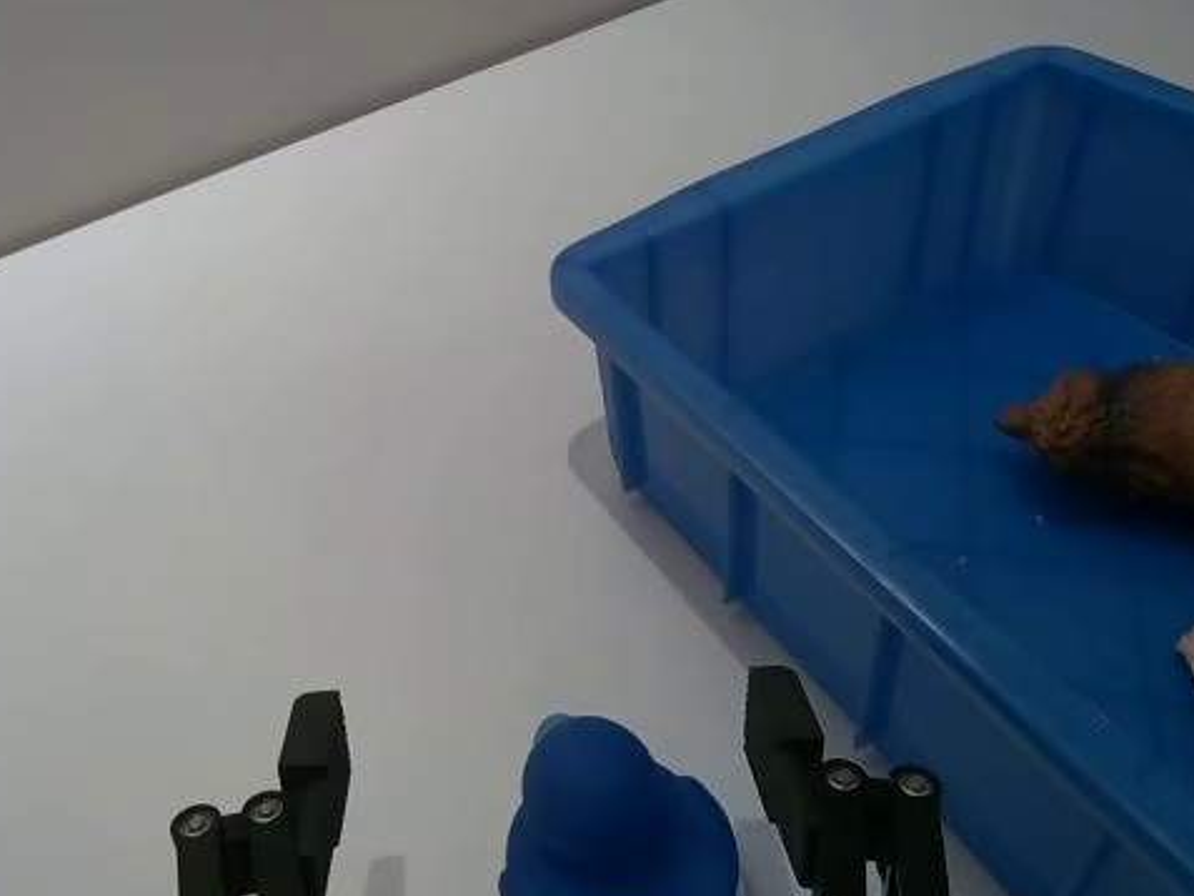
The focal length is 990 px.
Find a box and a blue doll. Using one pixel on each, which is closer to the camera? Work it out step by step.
Box: at (739, 299), depth ≈ 26.7 cm
Blue doll: at (612, 824), depth ≈ 16.0 cm
Depths: 16.0 < 26.7
Closer to the camera: blue doll
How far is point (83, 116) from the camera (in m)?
0.418
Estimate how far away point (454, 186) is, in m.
0.410
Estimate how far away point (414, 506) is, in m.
0.283
